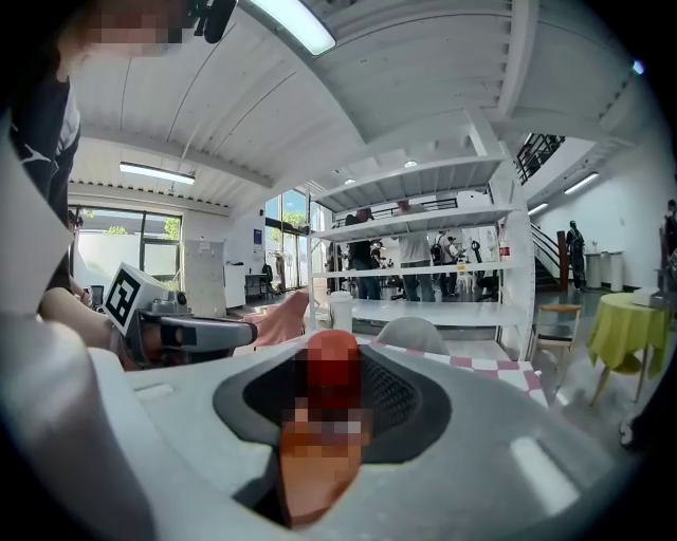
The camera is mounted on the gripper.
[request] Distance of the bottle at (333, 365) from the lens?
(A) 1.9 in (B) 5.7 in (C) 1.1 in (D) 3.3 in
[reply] D
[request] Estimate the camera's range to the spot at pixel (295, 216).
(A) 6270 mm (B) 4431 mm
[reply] A
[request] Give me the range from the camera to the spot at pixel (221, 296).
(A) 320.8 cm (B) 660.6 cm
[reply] A
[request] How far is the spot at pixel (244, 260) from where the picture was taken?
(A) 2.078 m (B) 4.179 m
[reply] B
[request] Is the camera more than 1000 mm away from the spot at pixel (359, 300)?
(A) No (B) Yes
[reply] B
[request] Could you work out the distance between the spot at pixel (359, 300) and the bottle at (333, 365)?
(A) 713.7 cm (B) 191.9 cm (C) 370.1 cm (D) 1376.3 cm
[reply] B
